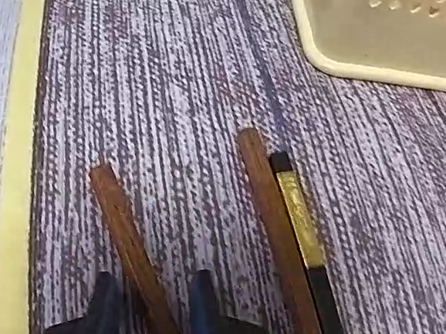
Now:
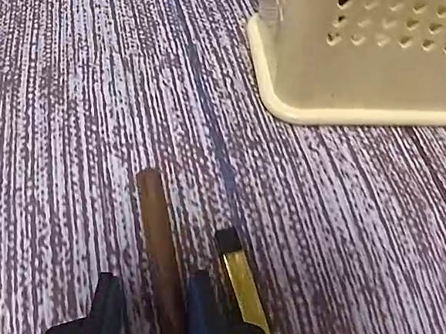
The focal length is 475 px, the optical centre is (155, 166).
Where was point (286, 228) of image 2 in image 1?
[327, 159]
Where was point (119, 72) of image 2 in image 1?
[177, 16]
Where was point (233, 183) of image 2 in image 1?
[281, 117]
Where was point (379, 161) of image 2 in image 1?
[404, 114]
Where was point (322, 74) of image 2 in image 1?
[361, 32]
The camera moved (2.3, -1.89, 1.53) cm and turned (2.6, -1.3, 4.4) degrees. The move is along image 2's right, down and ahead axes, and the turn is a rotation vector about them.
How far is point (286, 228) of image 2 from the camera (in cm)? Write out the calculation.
Match in image 1: (327, 159)
Lens distortion: too large to triangulate
Depth ~ 14.0 cm
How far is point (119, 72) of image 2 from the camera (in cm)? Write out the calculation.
Match in image 1: (177, 16)
Lens distortion: too large to triangulate
Depth ~ 18.0 cm
